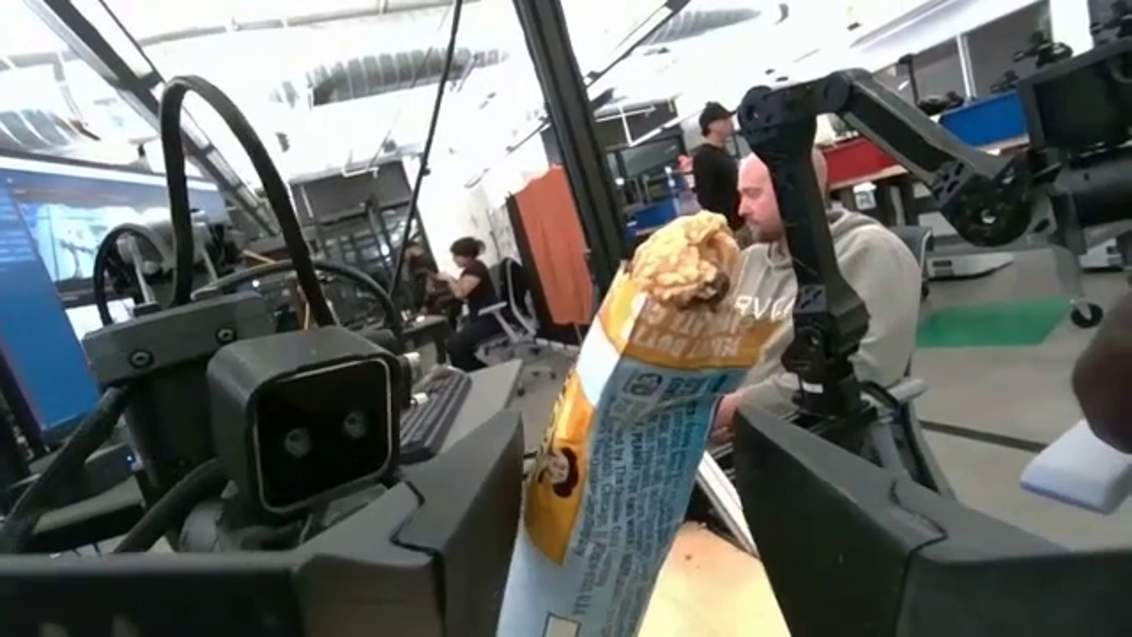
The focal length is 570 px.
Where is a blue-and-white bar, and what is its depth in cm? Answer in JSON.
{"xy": [609, 441], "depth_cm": 9.0}
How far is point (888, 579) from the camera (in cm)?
6.1
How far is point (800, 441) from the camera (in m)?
0.086
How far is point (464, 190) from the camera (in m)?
5.220
